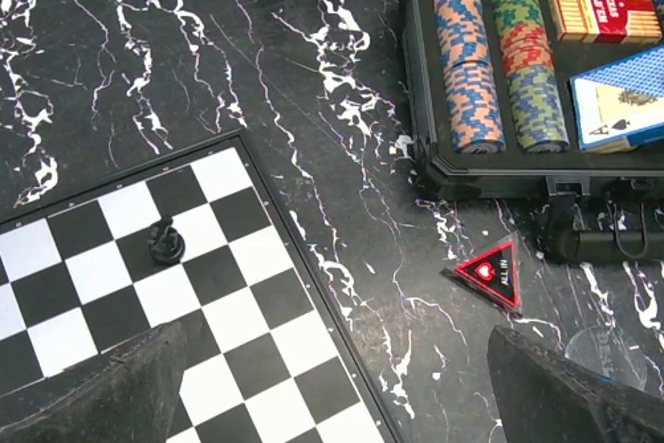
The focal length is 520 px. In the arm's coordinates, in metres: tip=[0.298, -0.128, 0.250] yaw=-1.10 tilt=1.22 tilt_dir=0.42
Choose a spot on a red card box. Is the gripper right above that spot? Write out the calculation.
Red card box: at (611, 5)
Where the gripper would land: (297, 408)
Offset right in the image ≈ 0.254 m
Offset up in the image ≈ 0.331 m
Image right, in the arm's axes = (cos(yaw), sin(yaw)) = (cos(-1.10), sin(-1.10)) = (0.454, -0.891)
Image up, in the arm's axes = (-sin(yaw), cos(yaw)) = (0.891, 0.454)
Move = offset right * image right + offset up * image up = 0.254 * (0.454, -0.891) + 0.331 * (0.891, 0.454) = (0.410, -0.076) m
New position = tip + move = (0.298, -0.128) + (0.410, -0.076) = (0.708, -0.204) m
Length of the move = sqrt(0.410^2 + (-0.076)^2) = 0.417 m
Lined up (within 0.02 m)? 0.417 >= 0.02, so no
